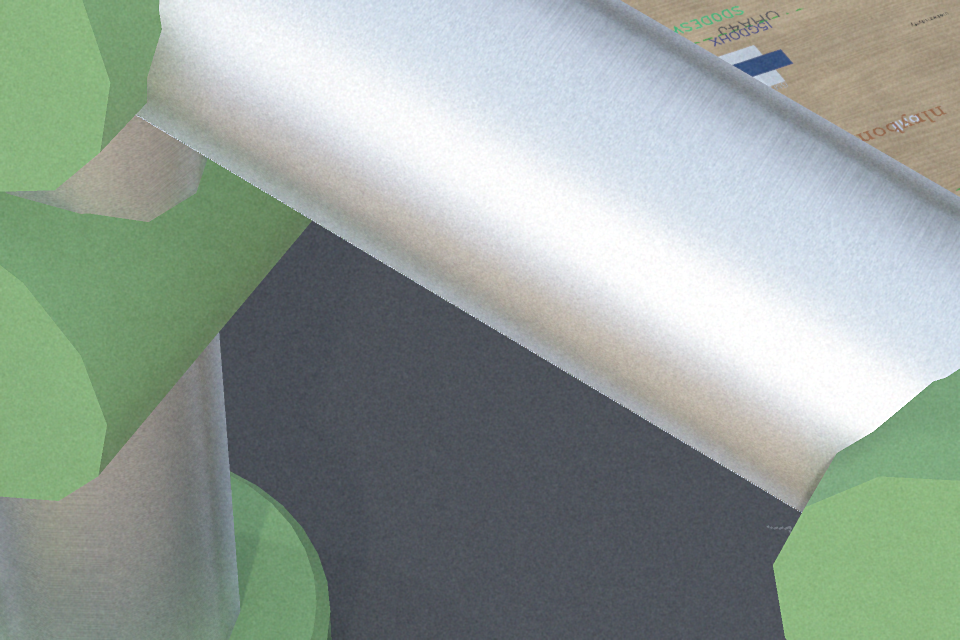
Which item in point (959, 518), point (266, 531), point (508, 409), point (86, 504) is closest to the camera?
point (959, 518)

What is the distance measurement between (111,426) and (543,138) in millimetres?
149

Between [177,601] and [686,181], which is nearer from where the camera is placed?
[686,181]

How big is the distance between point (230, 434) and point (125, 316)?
26.4cm

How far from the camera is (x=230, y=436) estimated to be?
0.883 m

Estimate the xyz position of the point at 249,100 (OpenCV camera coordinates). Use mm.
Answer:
(-48, -46, 551)

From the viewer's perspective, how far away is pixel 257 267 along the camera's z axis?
676 mm

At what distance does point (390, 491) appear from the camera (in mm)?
868

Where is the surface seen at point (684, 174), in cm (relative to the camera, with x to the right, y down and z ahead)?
(4.1, -2.9, 53.6)

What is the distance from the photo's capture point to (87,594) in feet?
2.379

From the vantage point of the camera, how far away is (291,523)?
814 millimetres

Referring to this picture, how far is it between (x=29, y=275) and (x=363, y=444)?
29.0 centimetres

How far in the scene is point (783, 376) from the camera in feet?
1.749

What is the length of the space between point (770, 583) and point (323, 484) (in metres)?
0.149

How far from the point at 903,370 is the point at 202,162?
0.638 ft

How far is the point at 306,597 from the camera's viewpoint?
2.603 feet

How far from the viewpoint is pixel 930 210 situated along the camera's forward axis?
543 mm

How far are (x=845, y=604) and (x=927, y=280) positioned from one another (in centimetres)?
6.8

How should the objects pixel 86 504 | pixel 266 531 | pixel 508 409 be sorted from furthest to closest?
pixel 508 409 > pixel 266 531 > pixel 86 504

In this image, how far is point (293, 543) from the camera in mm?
808

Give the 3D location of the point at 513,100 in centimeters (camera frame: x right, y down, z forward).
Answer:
(0.7, -4.5, 53.8)

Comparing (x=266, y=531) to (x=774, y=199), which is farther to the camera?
(x=266, y=531)

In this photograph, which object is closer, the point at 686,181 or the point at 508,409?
the point at 686,181
